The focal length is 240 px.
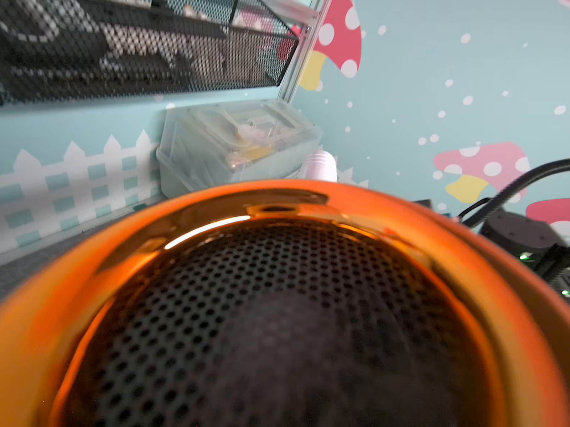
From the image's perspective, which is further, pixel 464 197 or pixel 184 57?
pixel 464 197

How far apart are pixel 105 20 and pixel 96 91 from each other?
71mm

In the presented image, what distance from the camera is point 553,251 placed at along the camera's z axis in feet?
0.842

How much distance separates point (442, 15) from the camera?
1.681 feet

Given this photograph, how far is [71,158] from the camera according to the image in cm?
39.8

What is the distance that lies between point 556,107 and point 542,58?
0.304ft

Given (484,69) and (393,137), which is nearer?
(484,69)

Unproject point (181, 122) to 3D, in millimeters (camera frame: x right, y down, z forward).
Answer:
(-200, -164, 451)

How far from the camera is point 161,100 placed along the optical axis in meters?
0.465

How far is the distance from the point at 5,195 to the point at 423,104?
837 mm

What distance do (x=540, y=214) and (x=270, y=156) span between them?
0.632m

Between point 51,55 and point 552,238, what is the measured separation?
1.639 ft

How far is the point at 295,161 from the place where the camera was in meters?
0.666

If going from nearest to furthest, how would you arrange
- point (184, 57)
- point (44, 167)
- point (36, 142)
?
point (184, 57) < point (36, 142) < point (44, 167)

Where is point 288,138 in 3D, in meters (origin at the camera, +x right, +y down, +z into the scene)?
(0.007, -0.177, 0.595)

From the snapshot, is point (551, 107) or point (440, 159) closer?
point (551, 107)

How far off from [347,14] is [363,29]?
0.190ft

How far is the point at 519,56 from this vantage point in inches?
18.73

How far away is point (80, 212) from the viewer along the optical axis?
0.470 m

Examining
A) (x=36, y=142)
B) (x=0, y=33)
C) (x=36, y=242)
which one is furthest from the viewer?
(x=36, y=242)

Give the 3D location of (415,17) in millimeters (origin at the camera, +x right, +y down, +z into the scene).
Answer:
(297, -420, 538)

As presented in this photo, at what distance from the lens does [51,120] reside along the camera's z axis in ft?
1.135

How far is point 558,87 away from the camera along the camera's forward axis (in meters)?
0.463
